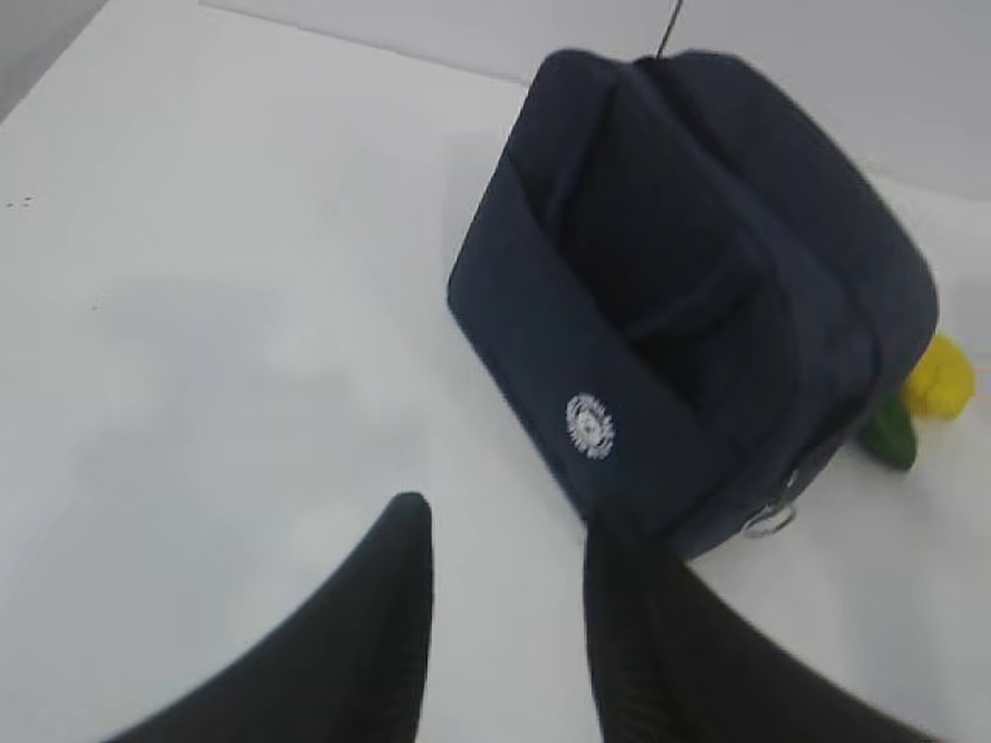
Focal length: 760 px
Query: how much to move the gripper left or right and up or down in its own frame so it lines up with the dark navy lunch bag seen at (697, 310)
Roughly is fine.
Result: It's 78 mm to the right and 22 mm down.
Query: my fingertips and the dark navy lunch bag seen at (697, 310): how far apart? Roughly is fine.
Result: Distance is 212 mm.
